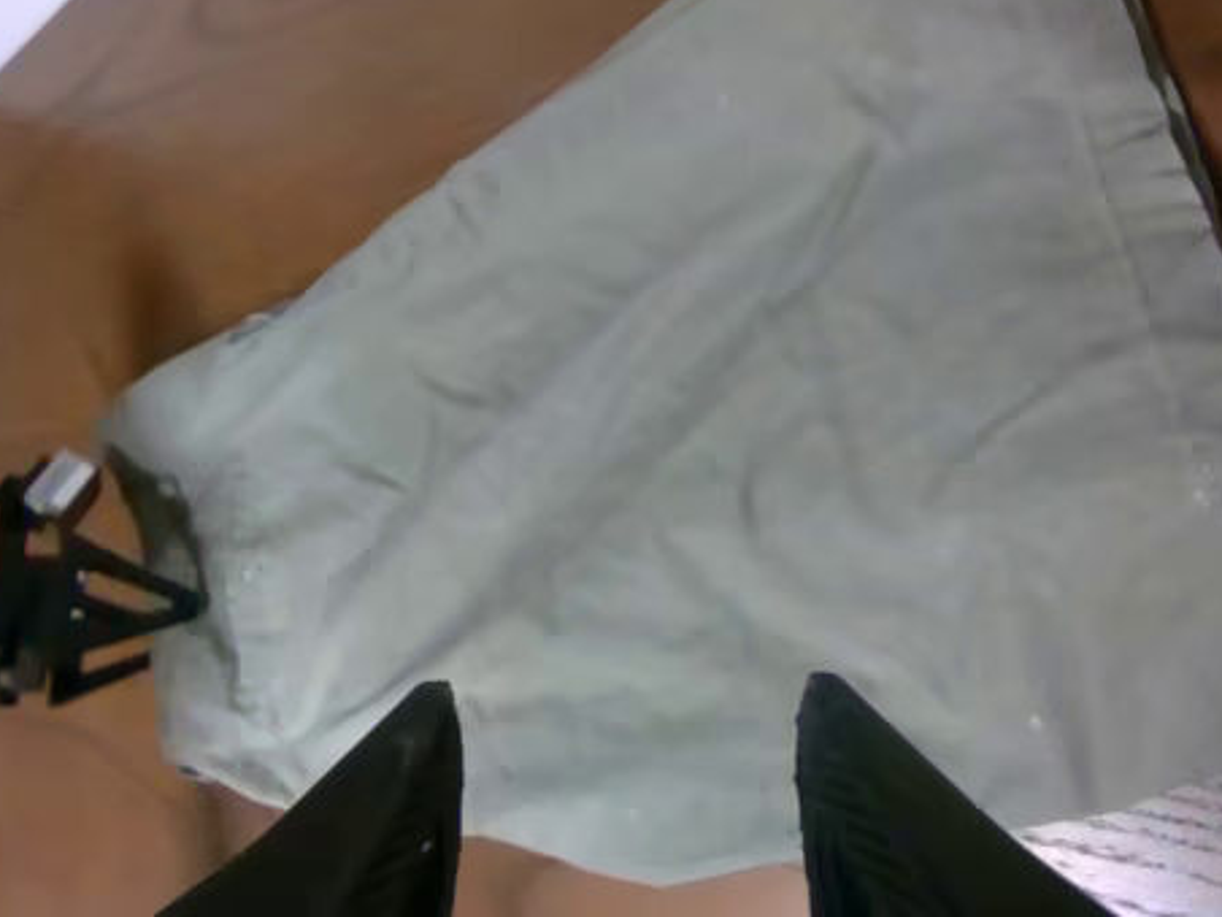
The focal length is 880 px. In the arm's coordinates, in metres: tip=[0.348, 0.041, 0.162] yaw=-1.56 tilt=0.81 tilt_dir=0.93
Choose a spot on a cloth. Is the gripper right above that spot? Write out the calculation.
Cloth: pixel (777, 393)
Where the gripper would land: (1048, 577)
Offset right in the image ≈ -0.079 m
Offset up in the image ≈ 0.050 m
Image right, in the arm's axes = (cos(yaw), sin(yaw)) = (cos(-1.56), sin(-1.56)) = (0.011, -1.000)
Image up, in the arm's axes = (-sin(yaw), cos(yaw)) = (1.000, 0.011)
Move = offset right · image right + offset up · image up = -0.079 · (0.011, -1.000) + 0.050 · (1.000, 0.011) = (0.049, 0.080) m
New position = tip + move = (0.348, 0.041) + (0.049, 0.080) = (0.397, 0.121) m
Distance to move = √(0.049² + 0.080²) = 0.094 m
Lined up (within 0.02 m)? 0.094 ≥ 0.02, so no
